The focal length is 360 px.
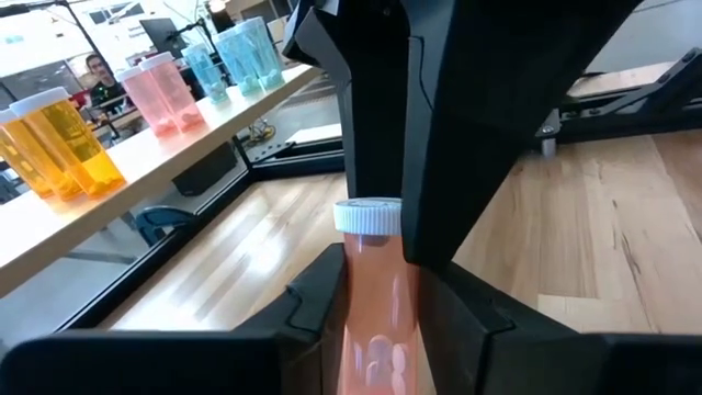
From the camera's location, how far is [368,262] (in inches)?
3.59

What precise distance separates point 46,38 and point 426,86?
4.43m

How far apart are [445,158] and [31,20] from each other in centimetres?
445.7

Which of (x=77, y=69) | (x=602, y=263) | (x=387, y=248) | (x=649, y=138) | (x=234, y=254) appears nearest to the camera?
(x=387, y=248)

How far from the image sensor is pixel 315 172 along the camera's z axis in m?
0.53

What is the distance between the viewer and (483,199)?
0.265 feet

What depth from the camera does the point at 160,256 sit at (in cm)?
44.7

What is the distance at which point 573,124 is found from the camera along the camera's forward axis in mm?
360

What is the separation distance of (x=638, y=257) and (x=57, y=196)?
0.41 metres

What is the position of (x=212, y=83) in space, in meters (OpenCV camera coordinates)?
(-0.164, -0.136, 0.411)

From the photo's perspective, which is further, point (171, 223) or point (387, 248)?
point (171, 223)

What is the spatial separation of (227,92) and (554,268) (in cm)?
38.4

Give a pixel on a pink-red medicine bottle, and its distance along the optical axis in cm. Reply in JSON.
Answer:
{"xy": [375, 313], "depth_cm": 9.2}

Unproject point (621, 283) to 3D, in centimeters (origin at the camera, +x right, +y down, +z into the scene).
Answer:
(16.5, 5.1, 21.6)

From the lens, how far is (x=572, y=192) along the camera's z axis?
0.30 meters

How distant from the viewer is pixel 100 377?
35mm

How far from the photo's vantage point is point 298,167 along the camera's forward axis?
0.54 metres

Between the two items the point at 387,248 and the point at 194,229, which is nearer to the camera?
the point at 387,248
